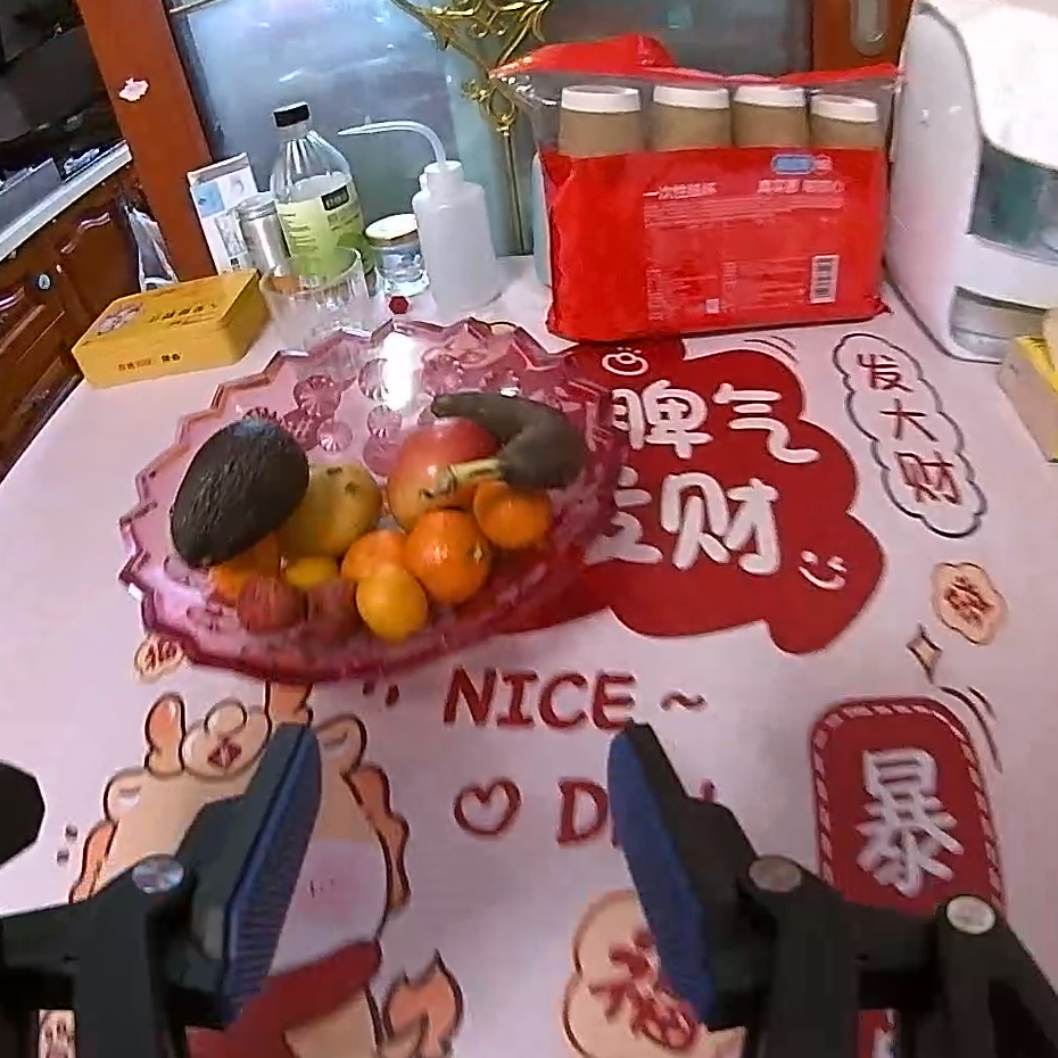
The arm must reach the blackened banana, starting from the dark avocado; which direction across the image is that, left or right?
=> right
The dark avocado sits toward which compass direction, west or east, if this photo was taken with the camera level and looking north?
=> west
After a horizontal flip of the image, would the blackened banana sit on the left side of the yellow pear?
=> yes
